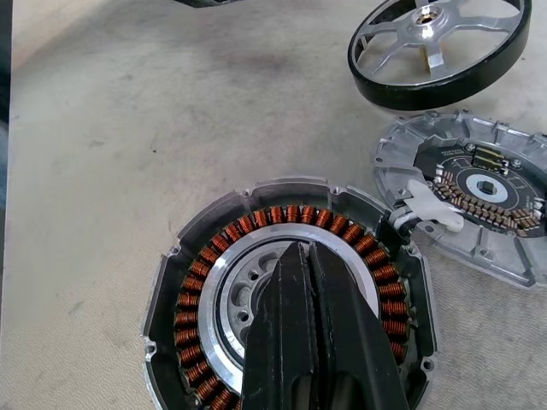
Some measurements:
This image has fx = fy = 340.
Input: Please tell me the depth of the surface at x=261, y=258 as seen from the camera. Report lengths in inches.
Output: 4.3 inches.
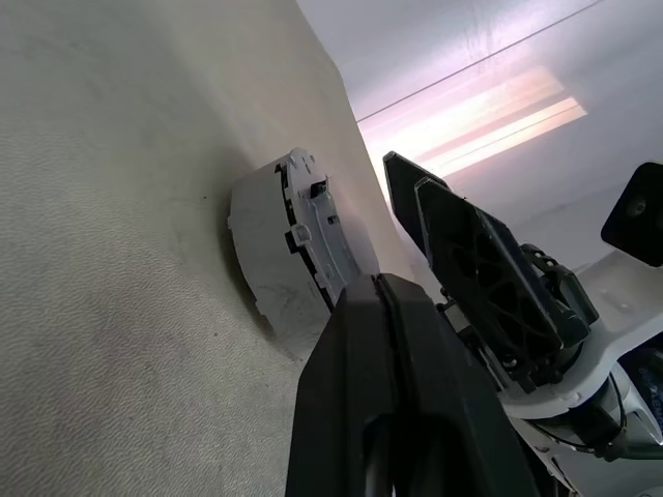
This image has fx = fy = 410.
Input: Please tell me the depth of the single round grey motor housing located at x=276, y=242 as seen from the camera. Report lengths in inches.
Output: 6.8 inches.
